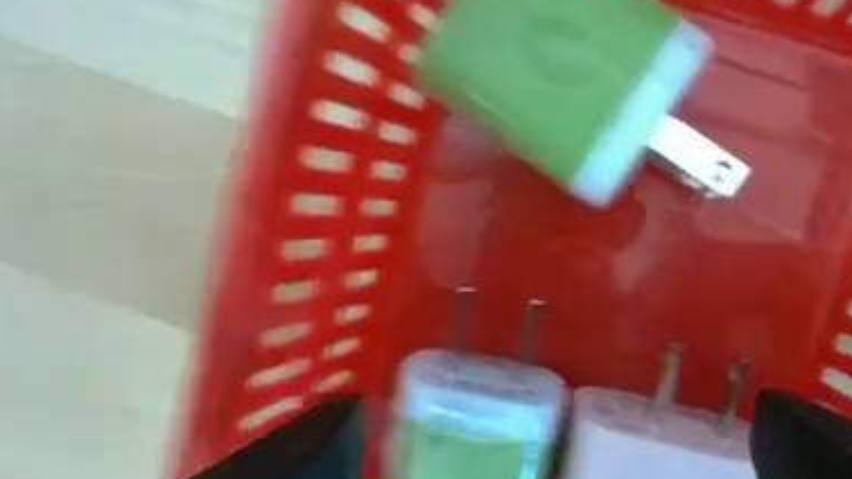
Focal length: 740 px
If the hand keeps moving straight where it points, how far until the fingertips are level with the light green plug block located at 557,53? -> About 2.0 centimeters
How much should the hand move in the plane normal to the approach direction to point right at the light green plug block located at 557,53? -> Left by 0.2 centimeters, up by 5.2 centimeters
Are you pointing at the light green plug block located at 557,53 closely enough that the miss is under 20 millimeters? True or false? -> False
